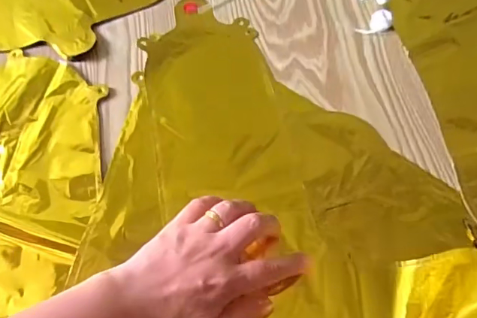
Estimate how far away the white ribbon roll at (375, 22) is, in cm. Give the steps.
Endpoints: (362, 34), (388, 9)
Real size ≈ 3.6 cm
Size in pixels = √((388 − 362)² + (34 − 9)²) = 36 px
Focal length ≈ 450 px
Distance from the camera = focal length × real size ÷ size in pixels = 450 × 3.6 ÷ 36 = 45.0 cm
